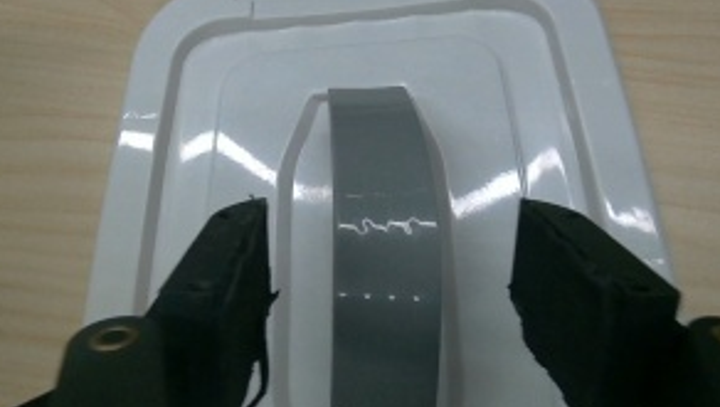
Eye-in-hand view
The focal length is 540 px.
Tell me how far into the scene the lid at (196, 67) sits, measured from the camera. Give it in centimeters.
19.8cm from the camera.

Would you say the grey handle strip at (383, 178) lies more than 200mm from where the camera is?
no

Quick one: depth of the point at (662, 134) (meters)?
Looks like 0.177m.

